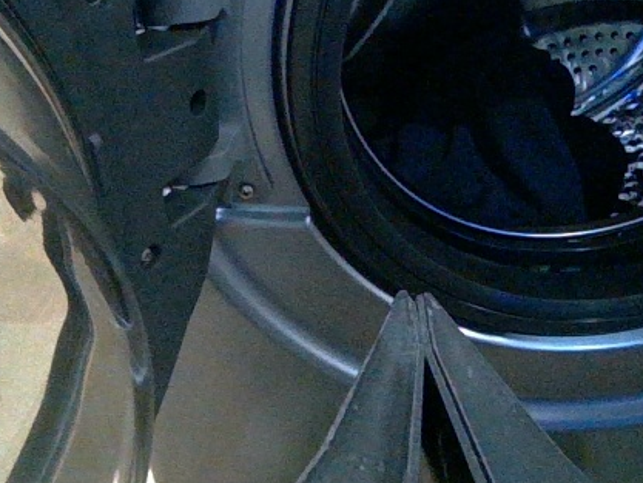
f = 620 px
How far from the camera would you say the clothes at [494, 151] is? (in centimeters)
about 57.5cm
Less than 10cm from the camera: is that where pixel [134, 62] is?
nope
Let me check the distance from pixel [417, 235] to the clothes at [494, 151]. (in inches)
about 7.6in
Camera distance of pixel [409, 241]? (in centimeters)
about 41.0cm
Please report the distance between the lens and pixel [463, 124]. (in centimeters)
about 61.0cm
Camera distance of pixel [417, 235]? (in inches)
about 16.8in
